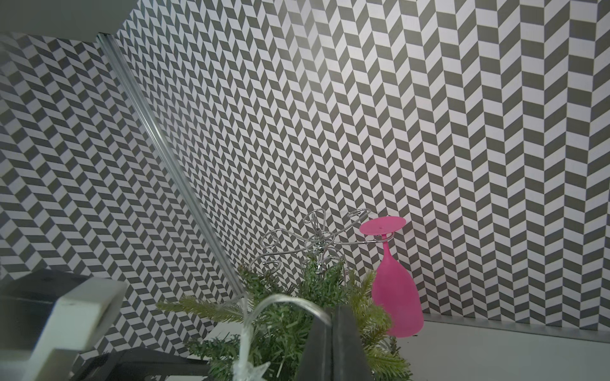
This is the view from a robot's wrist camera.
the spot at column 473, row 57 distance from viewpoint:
316 mm.
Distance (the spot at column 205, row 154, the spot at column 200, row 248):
378 mm.
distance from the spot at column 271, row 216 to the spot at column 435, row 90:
505 mm.
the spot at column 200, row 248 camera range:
854 mm.
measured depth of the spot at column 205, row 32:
505 mm.
